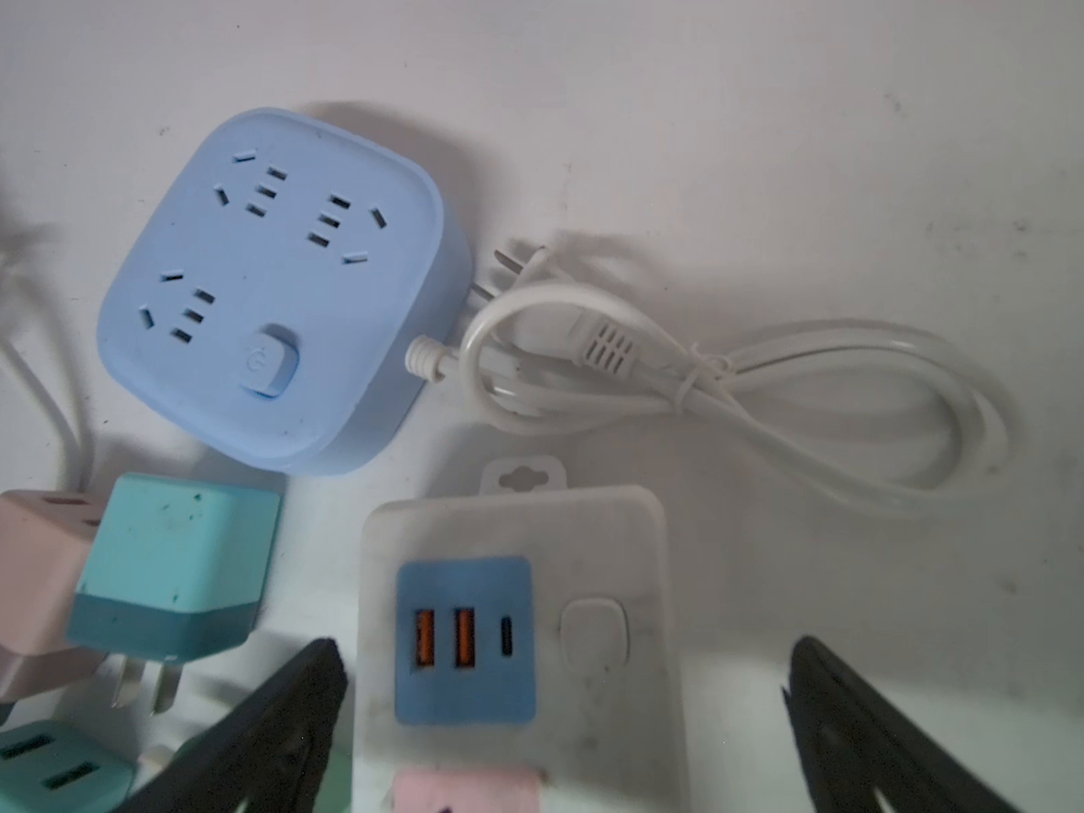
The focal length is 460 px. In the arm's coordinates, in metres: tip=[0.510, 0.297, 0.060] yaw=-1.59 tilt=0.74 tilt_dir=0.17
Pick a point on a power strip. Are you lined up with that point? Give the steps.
Power strip: pixel (519, 709)
Where the gripper would land if lowered straight down: (574, 637)
Error right in the image: about -0.014 m
Error up in the image: about -0.016 m
Image right, in the arm's axes = (cos(yaw), sin(yaw)) = (cos(-1.59), sin(-1.59)) = (-0.019, -1.000)
Image up, in the arm's axes = (-sin(yaw), cos(yaw)) = (1.000, -0.019)
Move = error right * image right + error up * image up = -0.014 * (-0.019, -1.000) + (-0.016) * (1.000, -0.019) = (-0.016, 0.014) m
Target = tip + move = (0.510, 0.297) + (-0.016, 0.014) = (0.494, 0.311) m
Length of the move = sqrt((-0.016)^2 + 0.014^2) = 0.021 m
Lined up (within 0.02 m)? 0.021 >= 0.02, so no
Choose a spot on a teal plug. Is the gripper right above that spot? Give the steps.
Teal plug: pixel (36, 769)
Where the gripper would land if lowered straight down: (574, 637)
Error right in the image: about -0.153 m
Error up in the image: about -0.036 m
Image right, in the arm's axes = (cos(yaw), sin(yaw)) = (cos(-1.59), sin(-1.59)) = (-0.019, -1.000)
Image up, in the arm's axes = (-sin(yaw), cos(yaw)) = (1.000, -0.019)
Move = error right * image right + error up * image up = -0.153 * (-0.019, -1.000) + (-0.036) * (1.000, -0.019) = (-0.033, 0.154) m
Target = tip + move = (0.510, 0.297) + (-0.033, 0.154) = (0.477, 0.451) m
Length of the move = sqrt((-0.033)^2 + 0.154^2) = 0.157 m
Lined up (within 0.02 m)? 0.157 >= 0.02, so no
